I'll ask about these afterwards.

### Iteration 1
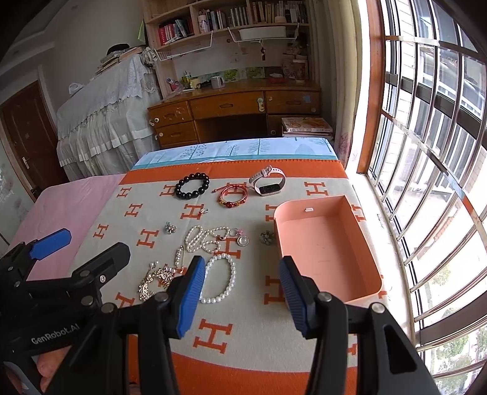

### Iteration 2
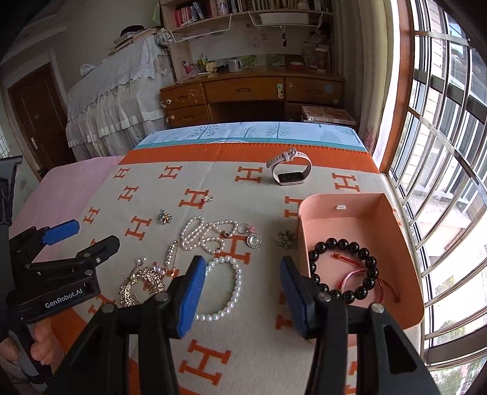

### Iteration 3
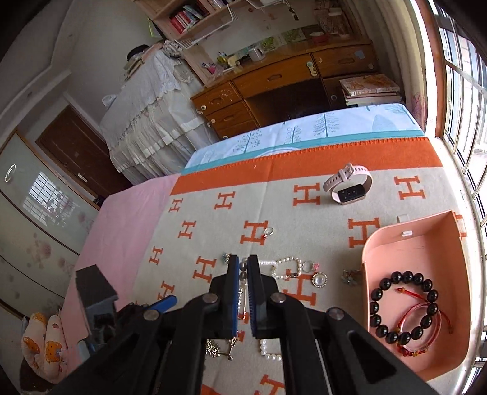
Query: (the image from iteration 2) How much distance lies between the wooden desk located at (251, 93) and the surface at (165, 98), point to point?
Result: 24.0 inches
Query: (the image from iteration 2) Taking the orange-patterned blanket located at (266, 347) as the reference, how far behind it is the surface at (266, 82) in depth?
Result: 31.5 inches
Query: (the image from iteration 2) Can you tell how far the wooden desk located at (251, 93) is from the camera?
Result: 40.1 inches
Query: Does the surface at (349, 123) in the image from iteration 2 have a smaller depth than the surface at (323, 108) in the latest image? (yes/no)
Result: Yes
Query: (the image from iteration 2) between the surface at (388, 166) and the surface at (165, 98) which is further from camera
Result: The surface at (165, 98)
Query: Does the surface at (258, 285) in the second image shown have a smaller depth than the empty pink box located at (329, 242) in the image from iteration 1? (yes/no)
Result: Yes
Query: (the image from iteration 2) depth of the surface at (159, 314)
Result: 2.4 inches
